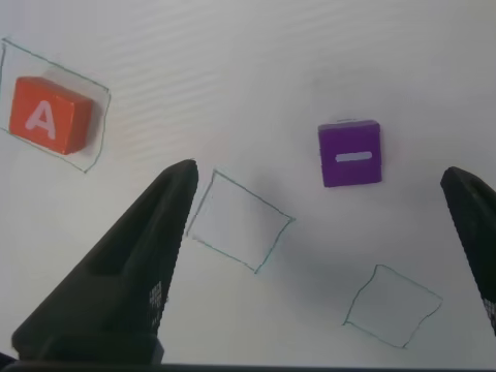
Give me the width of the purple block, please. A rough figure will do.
approx. 0.03 metres
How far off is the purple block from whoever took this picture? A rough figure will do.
approx. 0.16 metres
